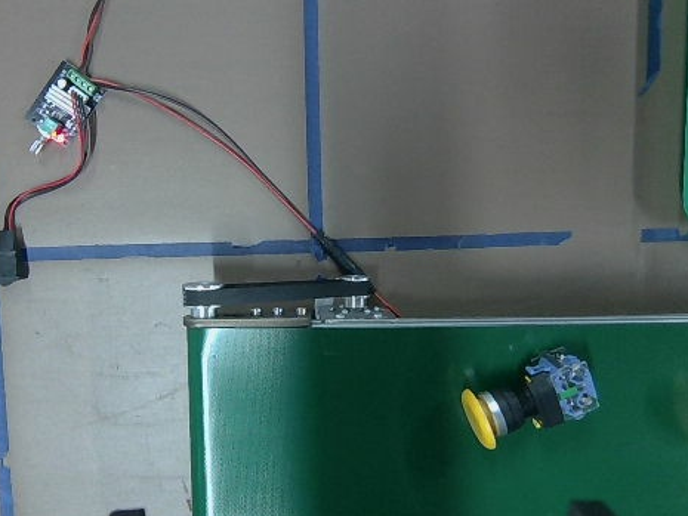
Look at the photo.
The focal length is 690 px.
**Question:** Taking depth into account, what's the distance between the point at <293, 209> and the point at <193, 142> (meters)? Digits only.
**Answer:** 0.087

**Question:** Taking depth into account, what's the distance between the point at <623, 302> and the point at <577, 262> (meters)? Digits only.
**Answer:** 0.047

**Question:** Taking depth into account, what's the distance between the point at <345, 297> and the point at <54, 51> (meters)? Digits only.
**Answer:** 0.269

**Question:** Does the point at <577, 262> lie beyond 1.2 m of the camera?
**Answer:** No

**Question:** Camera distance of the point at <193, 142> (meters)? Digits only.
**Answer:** 0.489

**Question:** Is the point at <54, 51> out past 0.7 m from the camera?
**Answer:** No

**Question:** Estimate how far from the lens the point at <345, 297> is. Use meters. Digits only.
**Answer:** 0.460

